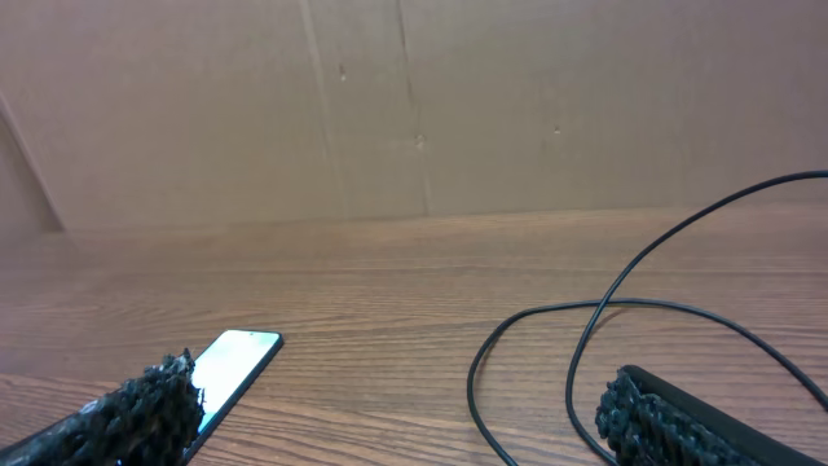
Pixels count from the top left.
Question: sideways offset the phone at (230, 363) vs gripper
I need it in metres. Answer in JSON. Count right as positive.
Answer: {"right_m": -0.17}

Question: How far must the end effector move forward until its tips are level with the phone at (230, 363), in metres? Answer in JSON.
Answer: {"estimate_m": 0.23}

